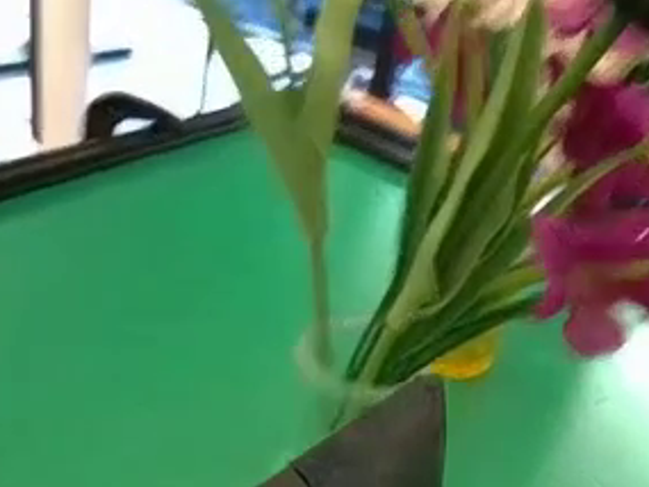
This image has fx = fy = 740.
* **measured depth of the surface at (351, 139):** 80.6 cm
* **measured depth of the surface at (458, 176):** 19.2 cm
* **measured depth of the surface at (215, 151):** 73.0 cm
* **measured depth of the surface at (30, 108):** 251.5 cm
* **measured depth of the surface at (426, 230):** 21.0 cm
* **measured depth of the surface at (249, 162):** 72.0 cm
